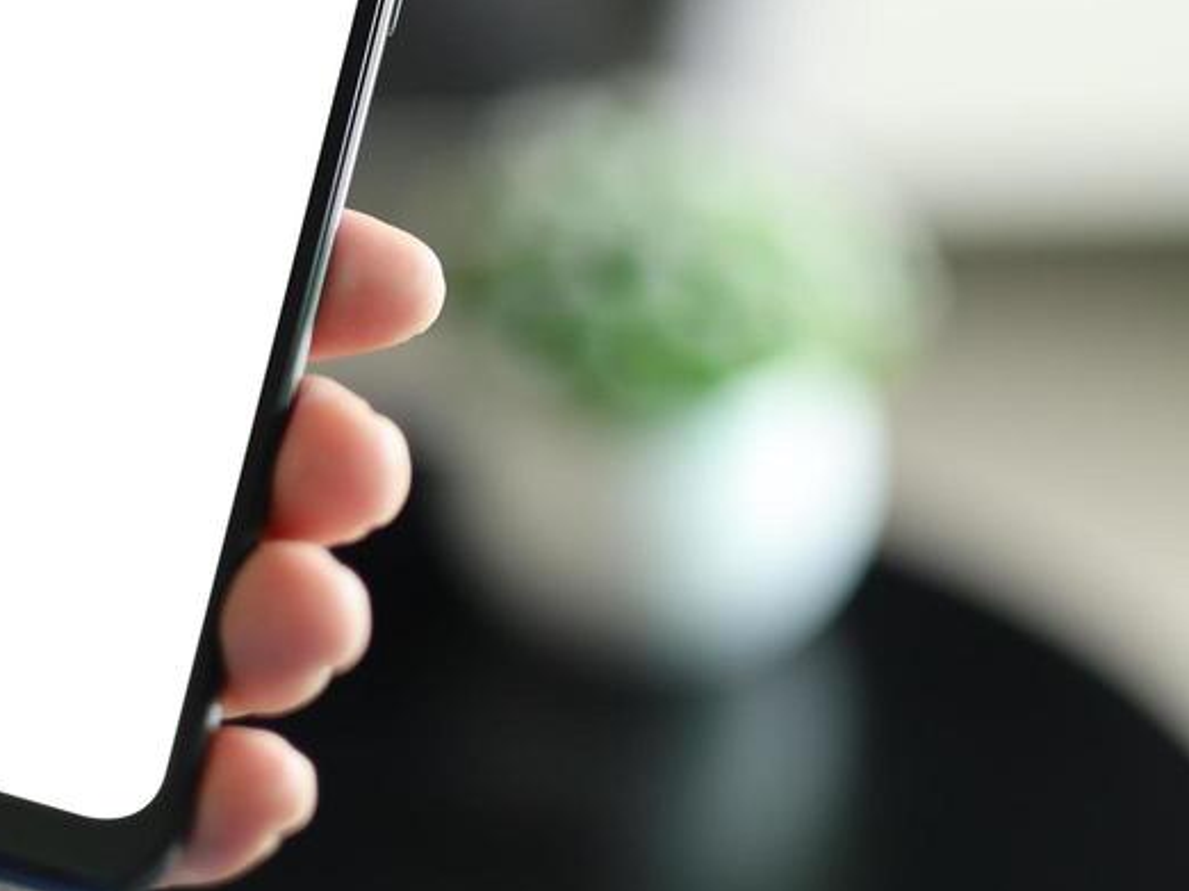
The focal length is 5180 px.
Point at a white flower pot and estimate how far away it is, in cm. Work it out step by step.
Pixel: (673, 516)
Edge pixels: (445, 529), (884, 504)
Apparent size = √((884 - 445)² + (529 - 504)²) = 440 px
Actual size ≈ 10.0 cm
Distance = focal length · actual size / apparent size = 5180 · 10.0 / 440 = 117.7 cm
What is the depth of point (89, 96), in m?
0.886
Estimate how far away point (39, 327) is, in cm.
88.0
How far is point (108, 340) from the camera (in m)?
0.881
